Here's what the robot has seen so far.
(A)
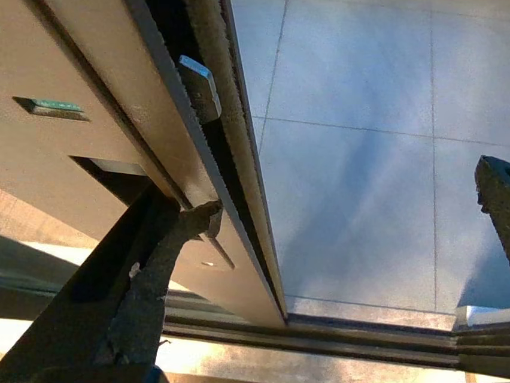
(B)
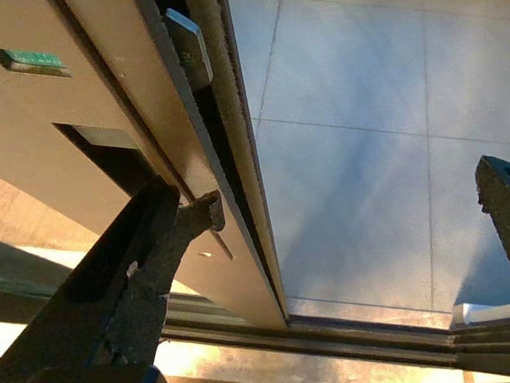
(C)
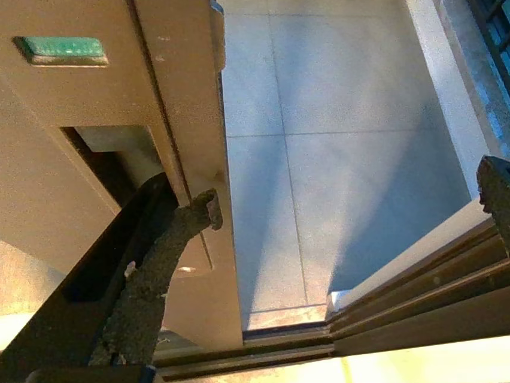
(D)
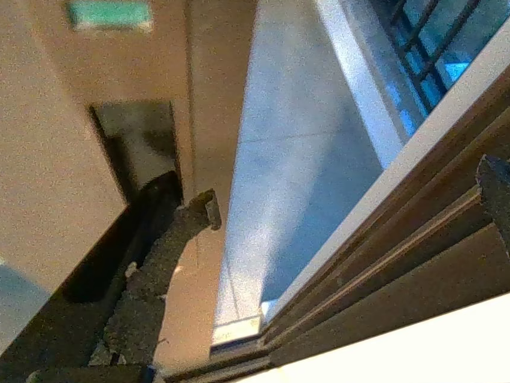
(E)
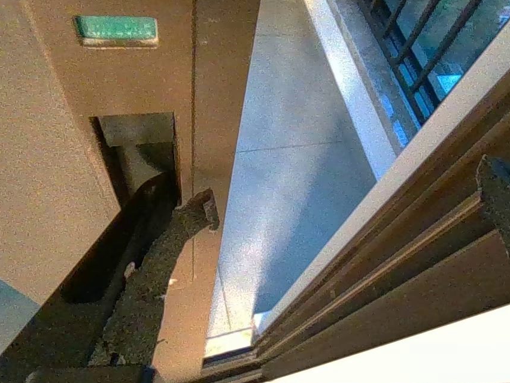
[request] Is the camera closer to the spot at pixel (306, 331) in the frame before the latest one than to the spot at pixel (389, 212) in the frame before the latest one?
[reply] No
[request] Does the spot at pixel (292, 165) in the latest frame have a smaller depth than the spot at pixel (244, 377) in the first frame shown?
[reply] No
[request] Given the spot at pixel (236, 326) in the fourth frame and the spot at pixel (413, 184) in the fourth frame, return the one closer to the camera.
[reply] spot at pixel (413, 184) in the fourth frame
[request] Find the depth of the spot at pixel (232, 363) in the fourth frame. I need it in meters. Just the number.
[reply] 1.09
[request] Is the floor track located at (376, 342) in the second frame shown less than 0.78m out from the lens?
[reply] No
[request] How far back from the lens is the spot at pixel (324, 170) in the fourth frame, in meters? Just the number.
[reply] 1.43
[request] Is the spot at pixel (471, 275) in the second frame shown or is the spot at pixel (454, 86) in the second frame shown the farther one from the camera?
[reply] spot at pixel (454, 86) in the second frame shown
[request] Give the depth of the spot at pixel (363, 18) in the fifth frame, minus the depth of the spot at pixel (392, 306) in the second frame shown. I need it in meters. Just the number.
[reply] 0.31
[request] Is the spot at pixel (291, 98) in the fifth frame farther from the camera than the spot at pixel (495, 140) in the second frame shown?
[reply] Yes
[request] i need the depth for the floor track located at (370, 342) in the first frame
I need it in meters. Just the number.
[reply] 1.09
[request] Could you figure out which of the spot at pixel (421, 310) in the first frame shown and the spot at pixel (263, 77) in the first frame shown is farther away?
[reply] spot at pixel (263, 77) in the first frame shown
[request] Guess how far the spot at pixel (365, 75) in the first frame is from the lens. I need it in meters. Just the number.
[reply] 1.43
